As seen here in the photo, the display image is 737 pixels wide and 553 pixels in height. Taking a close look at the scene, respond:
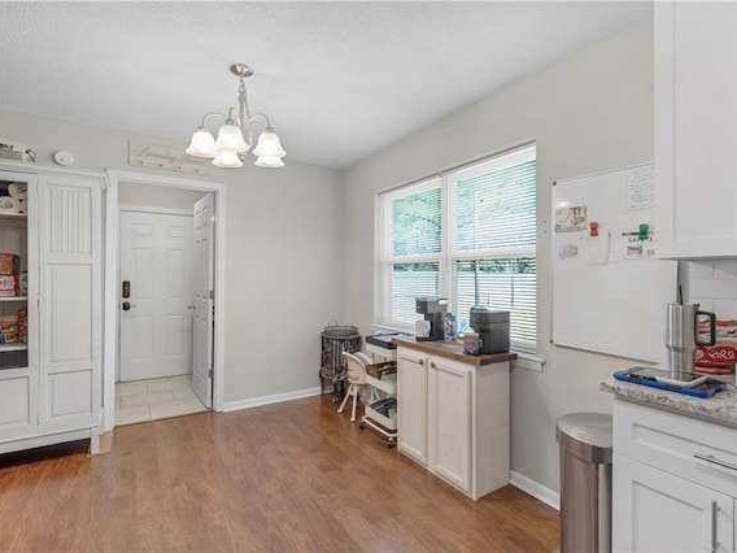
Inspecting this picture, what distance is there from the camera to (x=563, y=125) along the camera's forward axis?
7.27 ft

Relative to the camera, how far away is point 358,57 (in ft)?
7.34

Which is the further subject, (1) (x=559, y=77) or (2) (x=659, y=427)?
(1) (x=559, y=77)

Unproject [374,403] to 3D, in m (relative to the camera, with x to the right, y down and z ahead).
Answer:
(0.06, 1.11, 3.42)

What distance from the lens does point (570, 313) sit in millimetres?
2188

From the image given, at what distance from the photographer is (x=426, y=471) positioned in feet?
8.65

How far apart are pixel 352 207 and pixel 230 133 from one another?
236 cm

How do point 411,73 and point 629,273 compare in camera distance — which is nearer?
point 629,273

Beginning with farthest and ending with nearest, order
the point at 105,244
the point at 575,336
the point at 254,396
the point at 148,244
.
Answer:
1. the point at 148,244
2. the point at 254,396
3. the point at 105,244
4. the point at 575,336

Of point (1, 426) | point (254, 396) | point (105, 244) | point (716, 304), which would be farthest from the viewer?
point (254, 396)

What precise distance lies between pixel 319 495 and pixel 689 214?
2385 mm

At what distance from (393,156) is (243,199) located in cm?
159

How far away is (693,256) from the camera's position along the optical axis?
1.44 metres

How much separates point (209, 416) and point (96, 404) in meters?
1.03

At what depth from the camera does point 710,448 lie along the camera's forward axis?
3.86 ft

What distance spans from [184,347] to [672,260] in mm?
5447

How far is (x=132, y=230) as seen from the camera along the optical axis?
506cm

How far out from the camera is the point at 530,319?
2.52m

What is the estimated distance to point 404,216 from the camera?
12.5 ft

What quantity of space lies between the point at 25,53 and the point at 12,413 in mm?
2300

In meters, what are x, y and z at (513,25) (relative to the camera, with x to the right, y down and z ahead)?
(0.72, -1.25, 1.93)

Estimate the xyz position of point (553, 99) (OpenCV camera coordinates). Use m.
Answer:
(1.09, -1.04, 2.27)

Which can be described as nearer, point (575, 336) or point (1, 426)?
point (575, 336)
